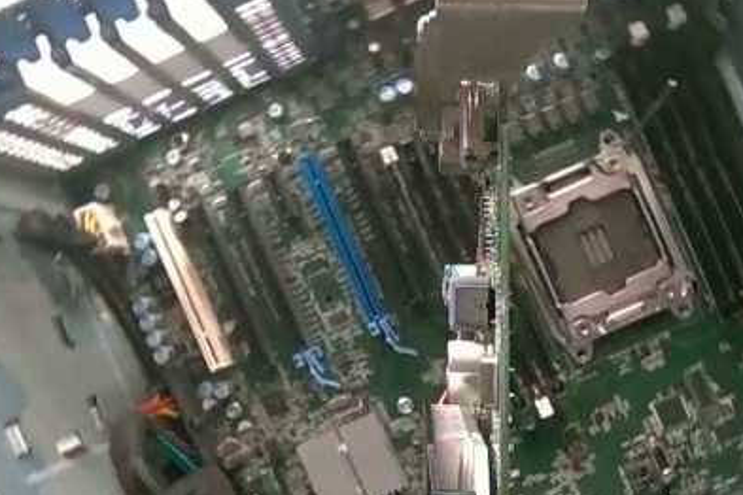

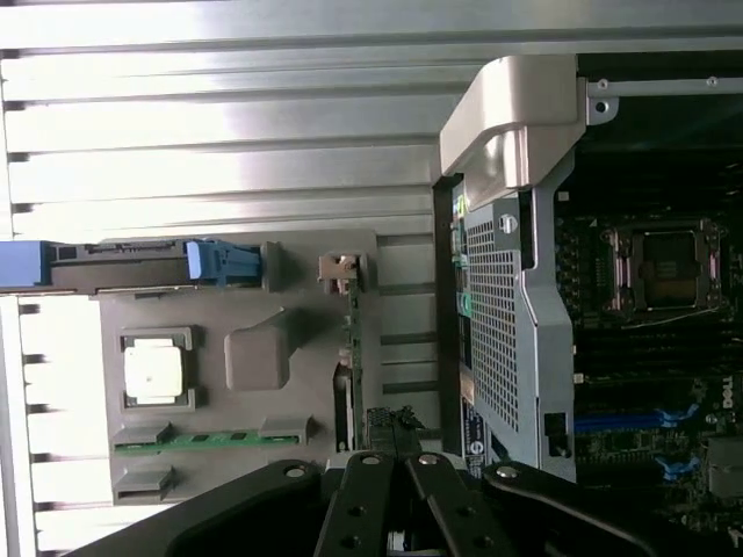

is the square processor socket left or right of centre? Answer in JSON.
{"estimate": "right"}
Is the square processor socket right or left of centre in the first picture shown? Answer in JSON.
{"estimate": "right"}
